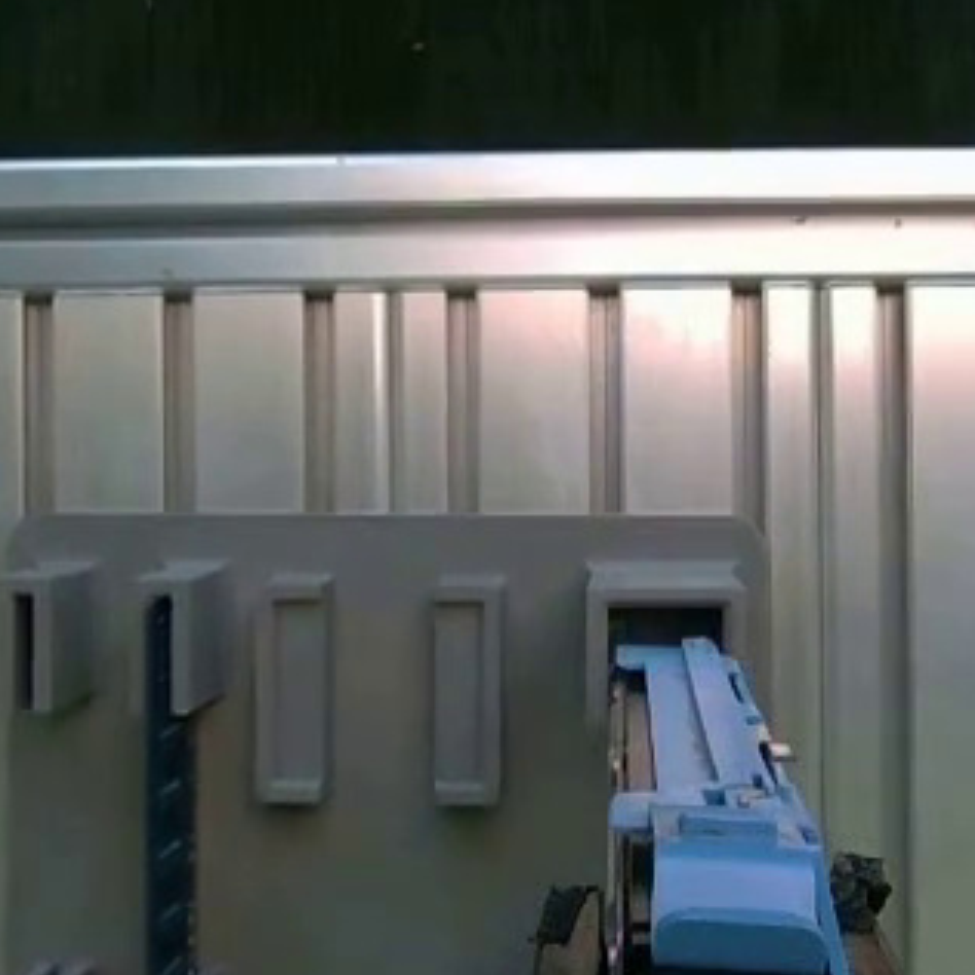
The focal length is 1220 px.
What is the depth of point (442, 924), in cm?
33.0
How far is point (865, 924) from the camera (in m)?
0.141
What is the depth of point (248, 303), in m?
0.339
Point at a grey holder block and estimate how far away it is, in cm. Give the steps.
Pixel: (464, 600)
Opposite edges: (467, 578), (467, 806)
Size in the image = 806 - 578 = 228 px
Real size ≈ 6.0 cm
Depth = focal length * real size / size in the image = 1220 * 6.0 / 228 = 32.1 cm
